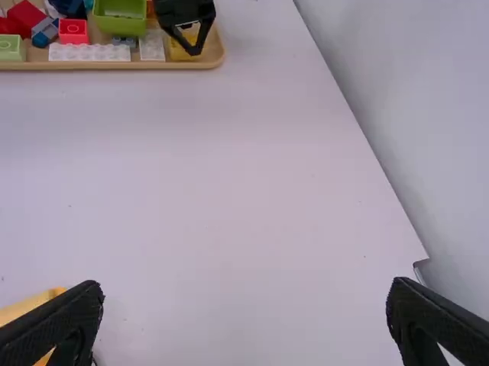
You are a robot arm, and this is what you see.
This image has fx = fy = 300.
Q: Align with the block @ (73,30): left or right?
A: left
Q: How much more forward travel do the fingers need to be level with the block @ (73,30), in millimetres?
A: 365
